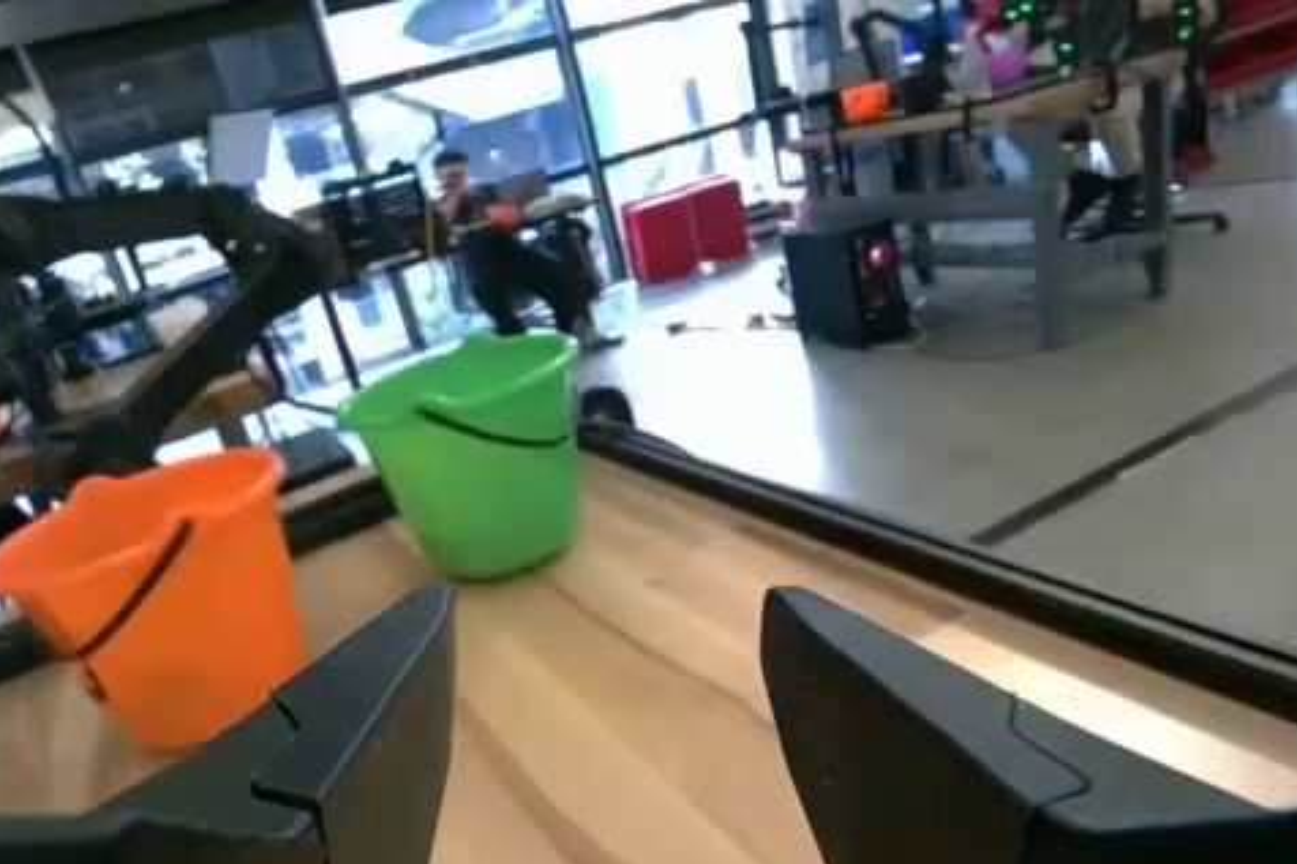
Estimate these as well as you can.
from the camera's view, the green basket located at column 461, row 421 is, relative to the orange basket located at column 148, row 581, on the right.
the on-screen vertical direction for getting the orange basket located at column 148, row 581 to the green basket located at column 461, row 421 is up
